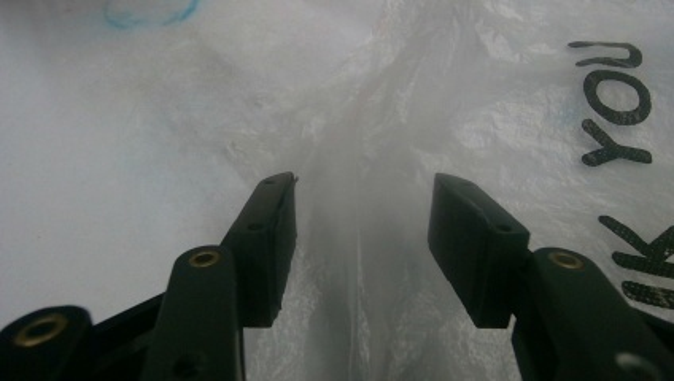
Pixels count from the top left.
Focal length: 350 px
Q1. Work out whether the spot at pixel (509, 34) or the spot at pixel (639, 242) is the more distant one.
A: the spot at pixel (509, 34) B: the spot at pixel (639, 242)
A1. A

Q2. How much greater is the camera distance to the spot at pixel (118, 23) than to the spot at pixel (288, 235)?
A: 3.1 in B: 1.7 in
A2. A

Q3. Can you tell me whether the spot at pixel (325, 216) or the spot at pixel (514, 76) is closer to the camera?
A: the spot at pixel (325, 216) B: the spot at pixel (514, 76)
A3. A

Q4. Distance, the spot at pixel (325, 216) to the spot at pixel (514, 76)?
A: 2.3 in B: 4.2 in
A4. B

Q5. How far away from the viewer does the spot at pixel (520, 257) sit?
A: 6.9 in B: 2.8 in C: 4.4 in
A5. B

